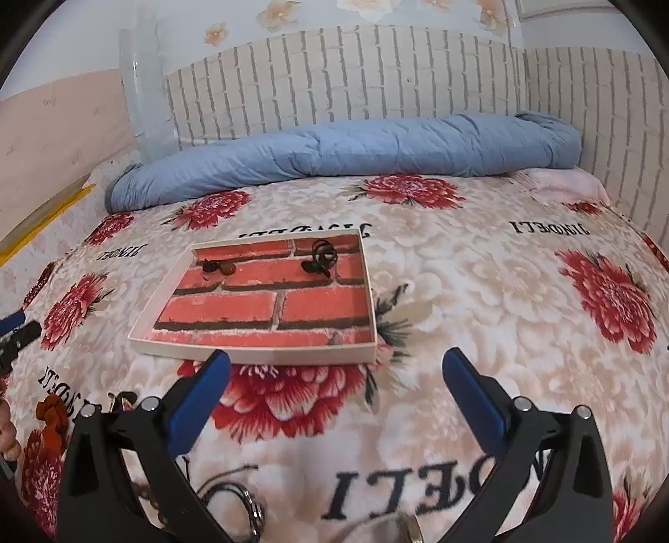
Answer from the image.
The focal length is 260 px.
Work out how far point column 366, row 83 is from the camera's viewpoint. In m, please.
About 0.919 m.
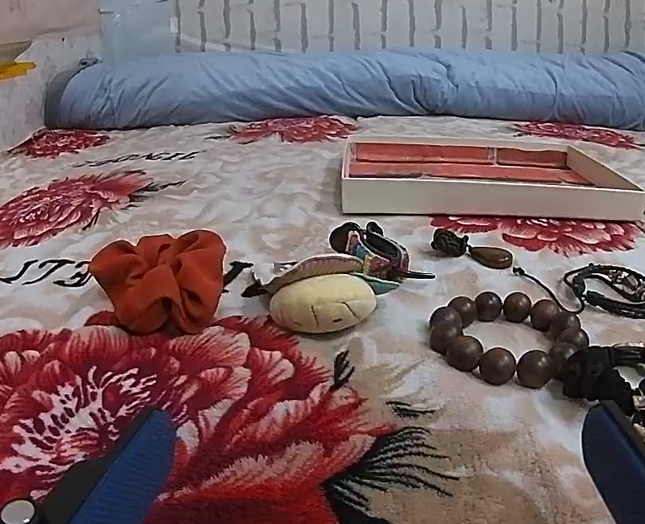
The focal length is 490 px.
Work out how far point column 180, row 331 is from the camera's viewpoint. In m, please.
About 0.297 m.
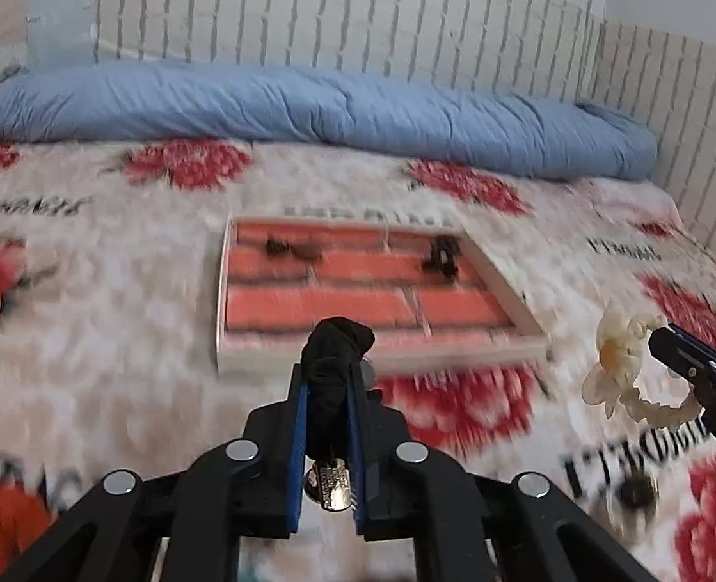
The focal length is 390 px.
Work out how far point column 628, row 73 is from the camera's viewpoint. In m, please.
About 1.056 m.
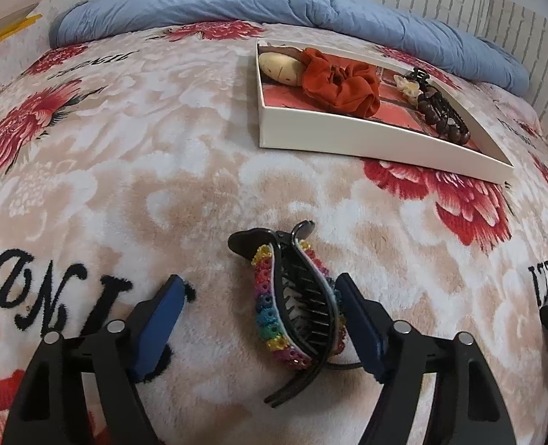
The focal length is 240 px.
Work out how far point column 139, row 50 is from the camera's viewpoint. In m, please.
About 0.347 m.
